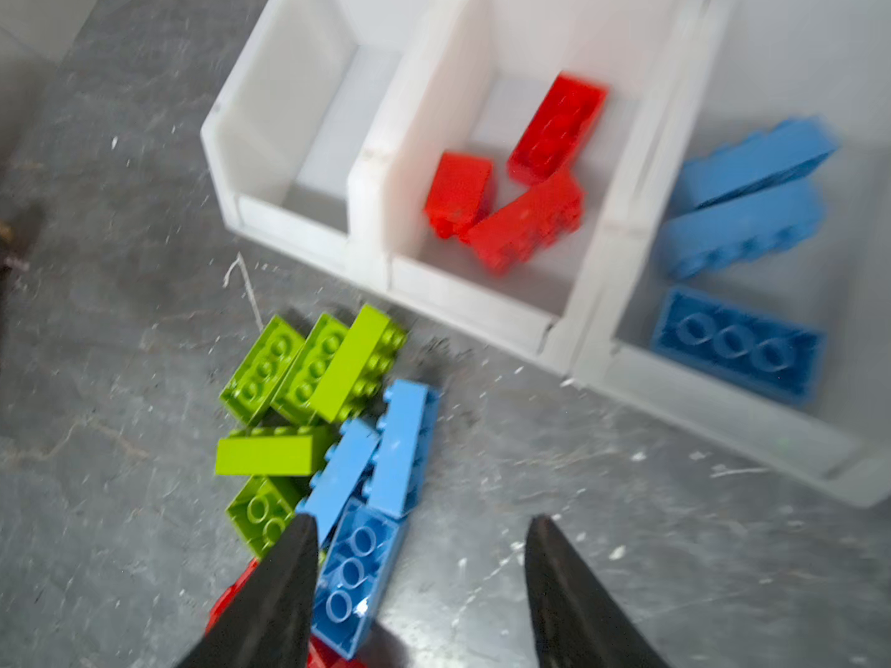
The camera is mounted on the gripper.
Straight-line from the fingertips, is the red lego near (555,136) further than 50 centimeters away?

no

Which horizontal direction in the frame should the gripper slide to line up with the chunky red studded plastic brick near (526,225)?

right

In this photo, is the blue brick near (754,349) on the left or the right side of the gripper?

right

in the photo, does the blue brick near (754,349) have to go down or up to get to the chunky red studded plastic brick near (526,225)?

up

